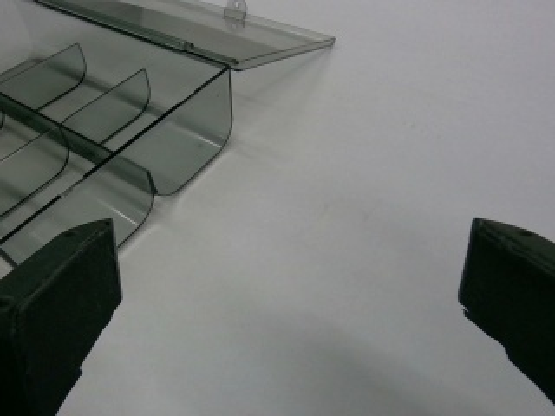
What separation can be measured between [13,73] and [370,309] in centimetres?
27.7

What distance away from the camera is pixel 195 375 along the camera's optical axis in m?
0.130

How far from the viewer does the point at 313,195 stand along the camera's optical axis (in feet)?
0.601

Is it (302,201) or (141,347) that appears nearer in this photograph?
(141,347)

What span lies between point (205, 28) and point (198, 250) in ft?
0.677

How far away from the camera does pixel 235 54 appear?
26.6cm

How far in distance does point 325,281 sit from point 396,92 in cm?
14.2

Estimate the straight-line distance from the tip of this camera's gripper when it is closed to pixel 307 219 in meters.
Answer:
0.062

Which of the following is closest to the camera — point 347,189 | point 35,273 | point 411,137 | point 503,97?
point 35,273

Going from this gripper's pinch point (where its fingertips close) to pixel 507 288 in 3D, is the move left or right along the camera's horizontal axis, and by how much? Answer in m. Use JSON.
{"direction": "right", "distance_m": 0.042}

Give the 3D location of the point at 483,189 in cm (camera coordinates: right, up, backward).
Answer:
(9.8, 0.9, -18.6)

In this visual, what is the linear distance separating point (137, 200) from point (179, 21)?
0.665 ft

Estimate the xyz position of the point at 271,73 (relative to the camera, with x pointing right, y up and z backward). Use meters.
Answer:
(-0.004, 0.089, -0.250)

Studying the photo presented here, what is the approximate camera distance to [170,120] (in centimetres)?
15.3

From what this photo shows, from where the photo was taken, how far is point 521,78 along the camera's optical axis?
0.807 feet

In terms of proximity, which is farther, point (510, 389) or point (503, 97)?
point (503, 97)

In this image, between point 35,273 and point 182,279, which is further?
point 182,279

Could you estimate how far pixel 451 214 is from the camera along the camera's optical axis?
0.176m

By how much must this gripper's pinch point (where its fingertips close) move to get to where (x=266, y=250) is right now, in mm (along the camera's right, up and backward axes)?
(-7, -12, -50)

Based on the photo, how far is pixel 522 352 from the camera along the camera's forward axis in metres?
0.074

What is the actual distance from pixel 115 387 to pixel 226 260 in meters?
0.062

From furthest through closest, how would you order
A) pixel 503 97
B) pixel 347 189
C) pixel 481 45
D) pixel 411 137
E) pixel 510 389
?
pixel 481 45 → pixel 503 97 → pixel 411 137 → pixel 347 189 → pixel 510 389

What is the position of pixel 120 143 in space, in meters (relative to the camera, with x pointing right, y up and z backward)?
(-0.088, 0.036, -0.205)

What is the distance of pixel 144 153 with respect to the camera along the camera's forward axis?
14.8cm

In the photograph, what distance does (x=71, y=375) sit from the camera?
67 mm

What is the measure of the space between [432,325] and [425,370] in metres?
0.017

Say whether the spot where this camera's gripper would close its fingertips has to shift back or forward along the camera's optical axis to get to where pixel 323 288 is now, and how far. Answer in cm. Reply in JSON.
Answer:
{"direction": "forward", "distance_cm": 3.9}
